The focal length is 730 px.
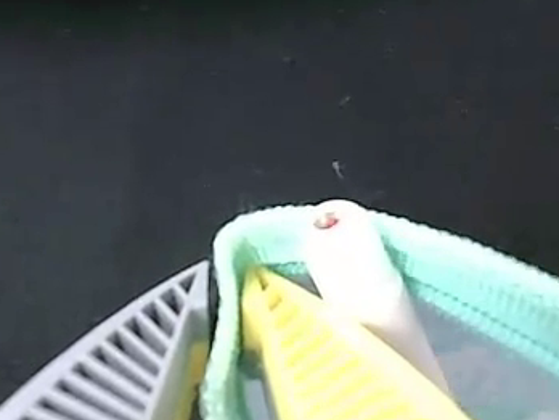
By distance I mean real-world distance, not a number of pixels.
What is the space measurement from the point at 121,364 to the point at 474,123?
22.7 centimetres

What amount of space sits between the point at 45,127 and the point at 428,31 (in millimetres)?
166

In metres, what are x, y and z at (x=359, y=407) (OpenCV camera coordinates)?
(0.010, 0.025, 0.095)

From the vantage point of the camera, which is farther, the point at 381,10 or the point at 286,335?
the point at 381,10

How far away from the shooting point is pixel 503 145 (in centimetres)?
29.6

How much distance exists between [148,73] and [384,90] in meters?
0.10

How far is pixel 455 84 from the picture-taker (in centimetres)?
30.3

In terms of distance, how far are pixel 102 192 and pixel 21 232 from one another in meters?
0.03

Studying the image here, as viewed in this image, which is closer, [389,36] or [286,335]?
[286,335]

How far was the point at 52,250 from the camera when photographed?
0.928 ft

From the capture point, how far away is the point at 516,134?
0.30 meters

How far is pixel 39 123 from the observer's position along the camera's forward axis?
0.30m

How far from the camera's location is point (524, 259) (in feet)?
0.93

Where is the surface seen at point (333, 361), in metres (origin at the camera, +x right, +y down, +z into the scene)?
(0.007, 0.021, 0.104)

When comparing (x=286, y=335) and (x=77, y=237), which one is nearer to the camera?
(x=286, y=335)

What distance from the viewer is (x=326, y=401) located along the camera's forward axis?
0.10 meters

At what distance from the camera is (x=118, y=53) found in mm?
307

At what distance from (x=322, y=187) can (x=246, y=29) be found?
7.8 centimetres

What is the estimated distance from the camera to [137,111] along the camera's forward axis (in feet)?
0.98

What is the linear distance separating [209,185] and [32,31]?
0.10m

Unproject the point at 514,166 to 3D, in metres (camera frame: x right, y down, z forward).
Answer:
(0.094, -0.017, 0.293)
